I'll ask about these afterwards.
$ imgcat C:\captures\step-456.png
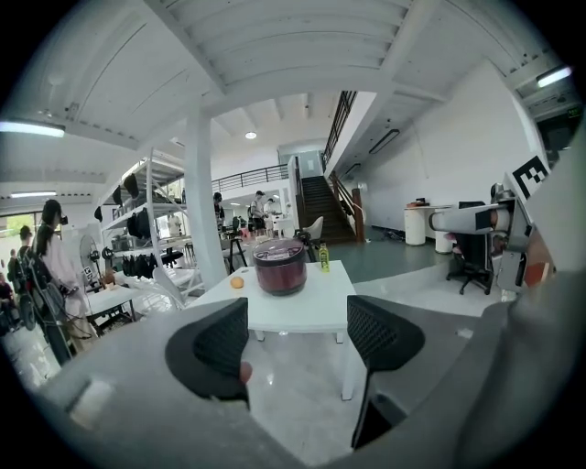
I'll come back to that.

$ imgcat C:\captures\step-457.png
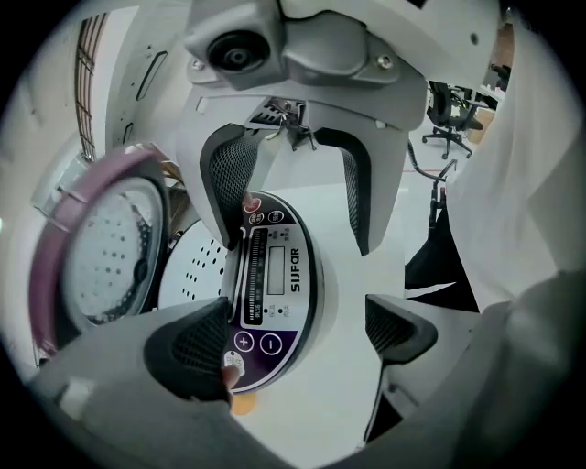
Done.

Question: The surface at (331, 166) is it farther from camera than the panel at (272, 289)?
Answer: yes

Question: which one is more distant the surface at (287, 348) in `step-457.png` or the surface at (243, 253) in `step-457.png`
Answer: surface at (243, 253) in `step-457.png`

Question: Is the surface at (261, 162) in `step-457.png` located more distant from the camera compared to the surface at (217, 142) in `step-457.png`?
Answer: yes

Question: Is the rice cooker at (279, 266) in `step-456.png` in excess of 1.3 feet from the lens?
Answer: yes

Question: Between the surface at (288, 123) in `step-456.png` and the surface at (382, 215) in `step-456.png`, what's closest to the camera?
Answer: surface at (382, 215) in `step-456.png`

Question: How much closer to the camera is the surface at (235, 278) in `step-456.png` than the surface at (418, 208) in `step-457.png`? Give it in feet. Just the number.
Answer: 0.7

